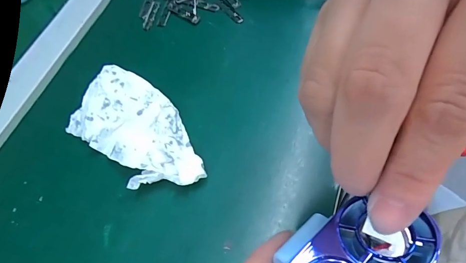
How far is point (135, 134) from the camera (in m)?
0.269
